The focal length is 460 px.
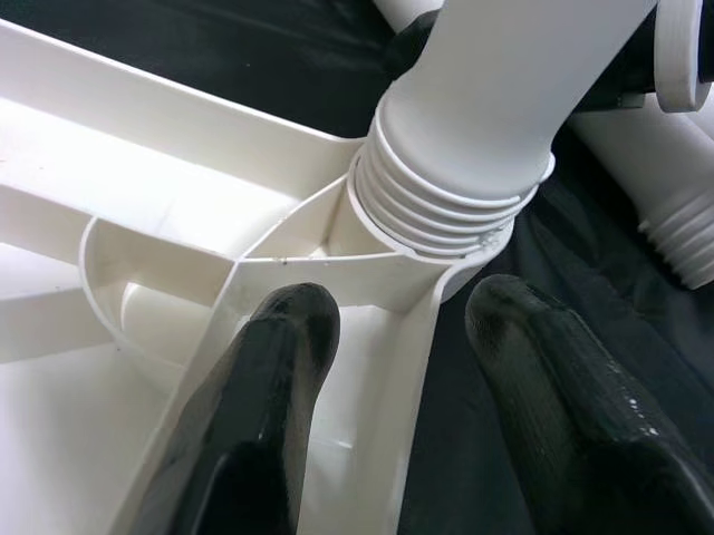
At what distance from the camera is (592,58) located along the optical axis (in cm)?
9.2

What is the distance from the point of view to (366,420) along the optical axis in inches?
5.67

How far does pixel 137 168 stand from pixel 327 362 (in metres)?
0.124

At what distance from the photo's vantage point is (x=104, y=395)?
12.8 cm

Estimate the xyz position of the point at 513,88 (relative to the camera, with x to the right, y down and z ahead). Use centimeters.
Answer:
(3.3, -3.8, 9.8)

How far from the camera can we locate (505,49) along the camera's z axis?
93mm

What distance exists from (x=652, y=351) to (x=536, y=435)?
0.157 m

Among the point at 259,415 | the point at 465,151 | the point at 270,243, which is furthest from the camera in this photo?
the point at 270,243

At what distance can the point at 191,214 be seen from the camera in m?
0.172

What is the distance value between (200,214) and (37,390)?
77 mm

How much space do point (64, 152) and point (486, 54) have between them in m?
0.161

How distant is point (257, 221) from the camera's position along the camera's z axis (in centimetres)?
17.7

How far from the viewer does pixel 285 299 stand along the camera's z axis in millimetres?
91

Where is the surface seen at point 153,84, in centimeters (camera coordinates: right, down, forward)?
(-7.4, -6.4, 16.2)

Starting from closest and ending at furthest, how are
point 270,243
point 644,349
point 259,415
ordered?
point 259,415 < point 270,243 < point 644,349

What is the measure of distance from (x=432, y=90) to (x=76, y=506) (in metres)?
0.133

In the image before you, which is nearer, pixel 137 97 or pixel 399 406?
pixel 399 406

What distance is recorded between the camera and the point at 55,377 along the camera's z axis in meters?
0.128

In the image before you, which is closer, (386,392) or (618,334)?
(386,392)

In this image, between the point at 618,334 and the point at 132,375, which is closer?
the point at 132,375

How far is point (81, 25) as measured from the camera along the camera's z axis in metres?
0.209

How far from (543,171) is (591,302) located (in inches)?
3.85

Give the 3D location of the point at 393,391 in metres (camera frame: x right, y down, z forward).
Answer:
(0.010, 0.038, 0.139)
